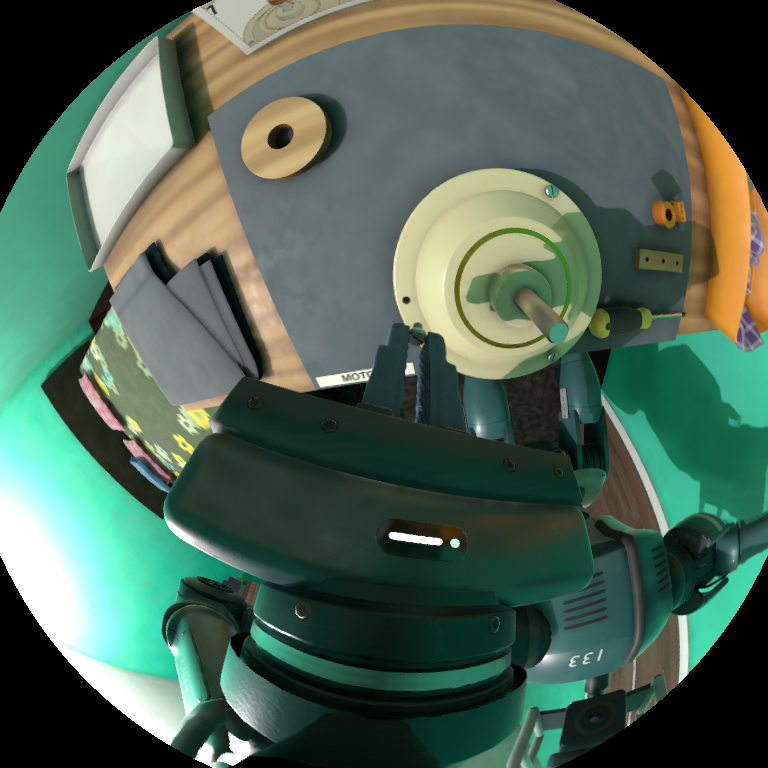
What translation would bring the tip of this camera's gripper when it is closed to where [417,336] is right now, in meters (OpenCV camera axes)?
(0.001, -0.002, -0.008)

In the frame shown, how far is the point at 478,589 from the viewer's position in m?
0.036

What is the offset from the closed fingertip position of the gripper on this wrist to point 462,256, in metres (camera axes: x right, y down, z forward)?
(0.037, -0.065, 0.008)

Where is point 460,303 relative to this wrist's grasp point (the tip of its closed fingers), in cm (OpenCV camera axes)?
(4.0, -3.6, 3.0)

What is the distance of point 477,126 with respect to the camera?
128 millimetres

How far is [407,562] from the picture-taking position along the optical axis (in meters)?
0.039

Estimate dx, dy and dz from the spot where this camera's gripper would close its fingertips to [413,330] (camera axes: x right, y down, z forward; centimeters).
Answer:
(-0.2, -0.5, -0.9)

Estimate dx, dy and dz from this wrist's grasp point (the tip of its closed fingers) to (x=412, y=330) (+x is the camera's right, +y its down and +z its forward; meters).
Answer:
(-0.002, -0.005, -0.009)

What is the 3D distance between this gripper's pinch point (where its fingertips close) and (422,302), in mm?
66

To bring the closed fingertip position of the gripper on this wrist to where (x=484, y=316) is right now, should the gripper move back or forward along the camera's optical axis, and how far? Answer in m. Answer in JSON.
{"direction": "forward", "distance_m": 0.033}

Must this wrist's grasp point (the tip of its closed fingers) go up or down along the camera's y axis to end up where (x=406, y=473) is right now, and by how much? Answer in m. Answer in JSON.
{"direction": "down", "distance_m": 0.046}

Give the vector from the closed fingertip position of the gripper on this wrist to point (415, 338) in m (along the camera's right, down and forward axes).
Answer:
(0.000, -0.001, -0.006)

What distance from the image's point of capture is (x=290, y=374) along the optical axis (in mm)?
345

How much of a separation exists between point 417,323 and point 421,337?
0.051 ft

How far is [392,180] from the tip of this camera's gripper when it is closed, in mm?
160

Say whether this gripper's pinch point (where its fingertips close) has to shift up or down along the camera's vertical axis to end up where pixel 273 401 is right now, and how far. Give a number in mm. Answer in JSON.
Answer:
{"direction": "down", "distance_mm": 30}

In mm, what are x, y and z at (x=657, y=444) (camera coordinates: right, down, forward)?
(949, 210, 488)

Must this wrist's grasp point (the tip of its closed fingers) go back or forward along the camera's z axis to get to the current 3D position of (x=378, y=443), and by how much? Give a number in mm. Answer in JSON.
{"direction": "back", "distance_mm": 89}
